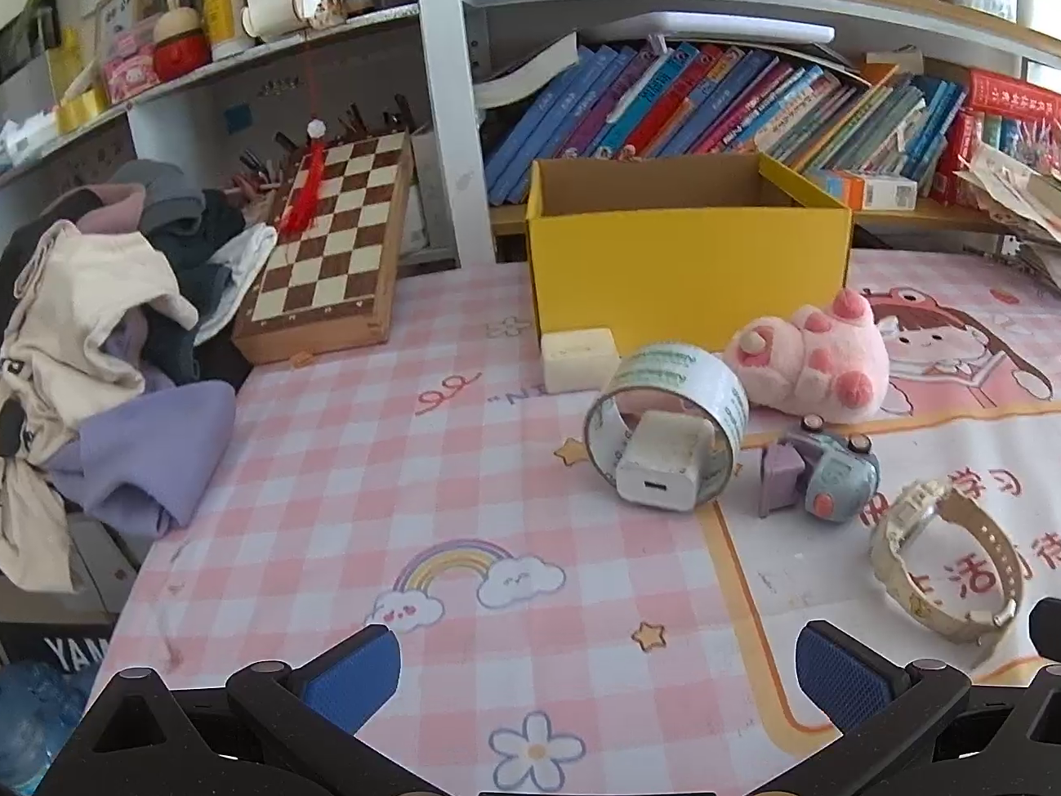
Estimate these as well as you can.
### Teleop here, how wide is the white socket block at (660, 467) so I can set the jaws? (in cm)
Looks like 4.2 cm.

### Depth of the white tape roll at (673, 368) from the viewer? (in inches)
Somewhere near 11.6 in.

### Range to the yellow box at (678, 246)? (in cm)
The camera is 40.3 cm from the yellow box at (678, 246).

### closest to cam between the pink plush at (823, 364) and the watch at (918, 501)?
It looks like the watch is nearer.

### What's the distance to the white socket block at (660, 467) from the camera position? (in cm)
31.5 cm.

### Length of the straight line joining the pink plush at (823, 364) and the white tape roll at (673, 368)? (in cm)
Estimated: 10.9 cm.

